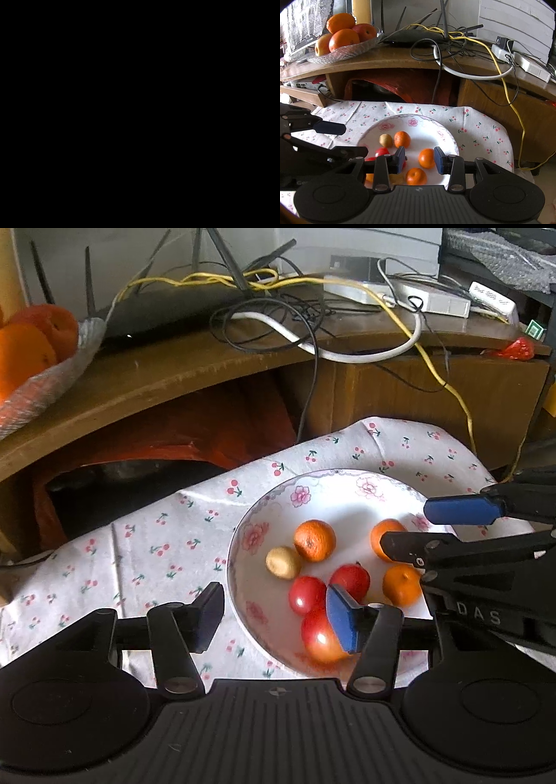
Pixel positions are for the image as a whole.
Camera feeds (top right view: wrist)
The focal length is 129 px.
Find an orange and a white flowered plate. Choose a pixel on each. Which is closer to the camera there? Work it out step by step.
Orange: pixel (426, 158), depth ≈ 19.7 cm
White flowered plate: pixel (400, 120), depth ≈ 26.6 cm
Compare the depths: 19.7 < 26.6
Answer: orange
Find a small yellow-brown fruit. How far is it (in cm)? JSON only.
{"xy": [385, 140], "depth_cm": 23.0}
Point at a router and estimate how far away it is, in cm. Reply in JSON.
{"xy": [412, 38], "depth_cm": 32.0}
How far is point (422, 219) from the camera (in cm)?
3.7
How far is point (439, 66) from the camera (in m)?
0.23
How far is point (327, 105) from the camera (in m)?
0.36
